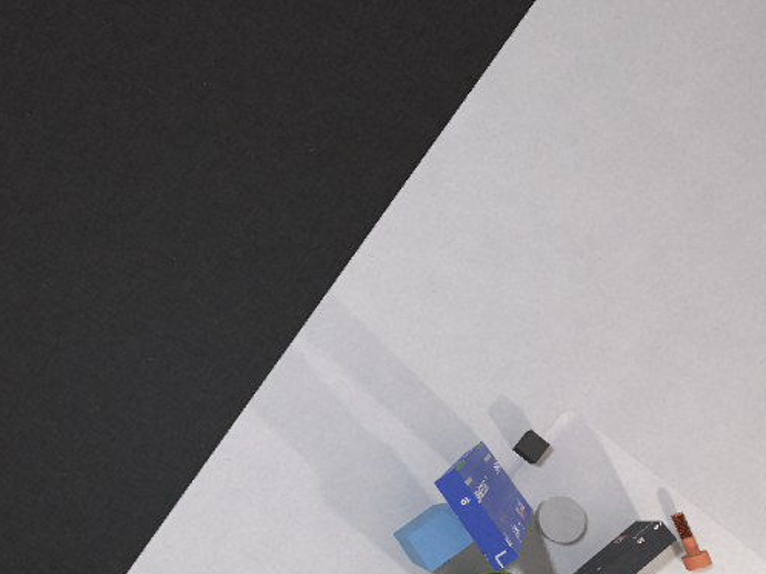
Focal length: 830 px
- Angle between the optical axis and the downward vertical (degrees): 16 degrees
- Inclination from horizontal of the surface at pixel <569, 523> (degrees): 0 degrees
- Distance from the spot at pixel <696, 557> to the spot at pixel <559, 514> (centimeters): 16.3 cm
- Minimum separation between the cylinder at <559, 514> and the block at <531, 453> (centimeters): 4.5 cm
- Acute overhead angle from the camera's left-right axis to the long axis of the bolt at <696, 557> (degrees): 70 degrees
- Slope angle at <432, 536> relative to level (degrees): 0 degrees
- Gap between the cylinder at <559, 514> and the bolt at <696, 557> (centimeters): 10.6 cm
